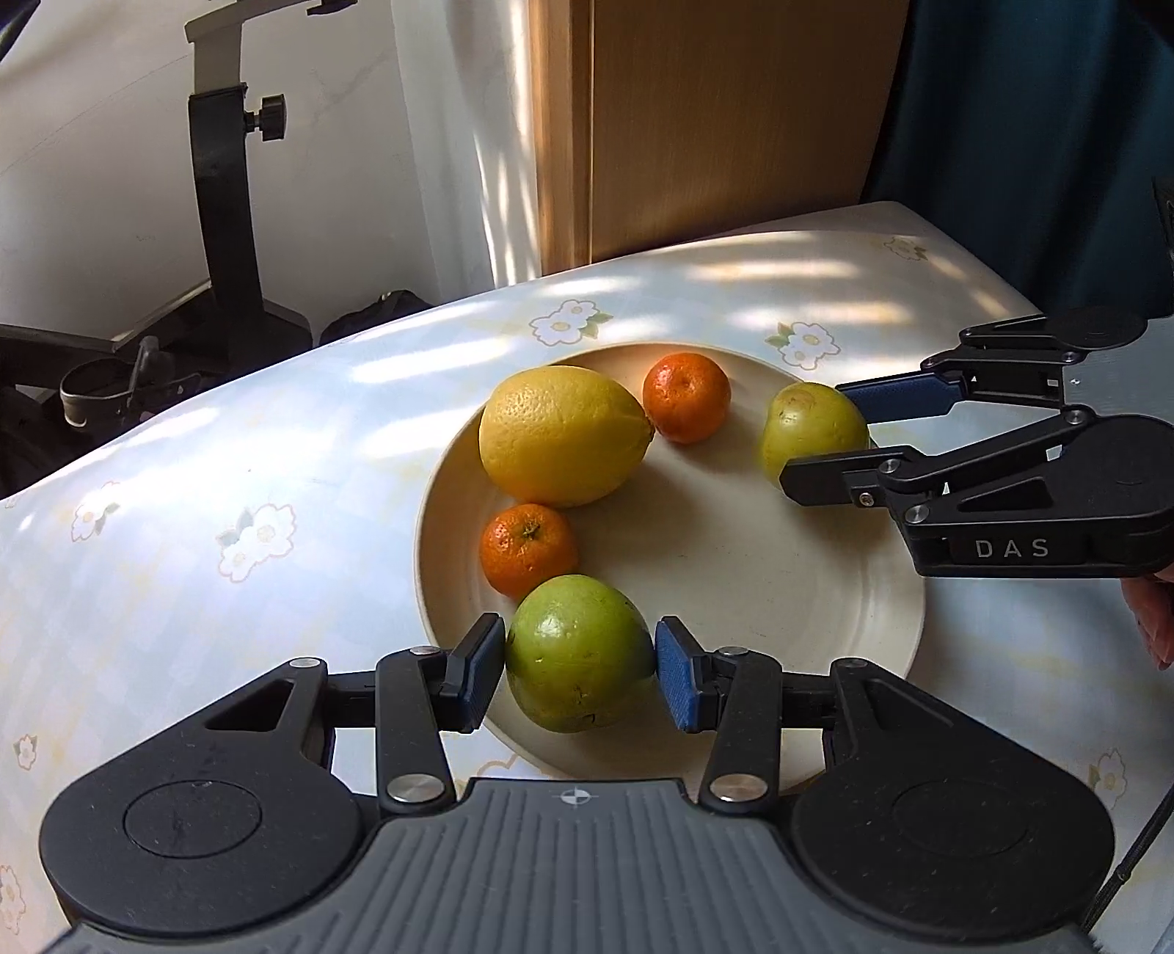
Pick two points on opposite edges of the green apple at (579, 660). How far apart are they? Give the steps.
Actual size ≈ 4.3 cm
Edges: (565, 575), (591, 728)
Size in pixels = √((591 − 565)² + (728 − 575)²) = 155 px
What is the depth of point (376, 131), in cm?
67.4
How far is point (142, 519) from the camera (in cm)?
22.7
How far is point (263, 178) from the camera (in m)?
0.636
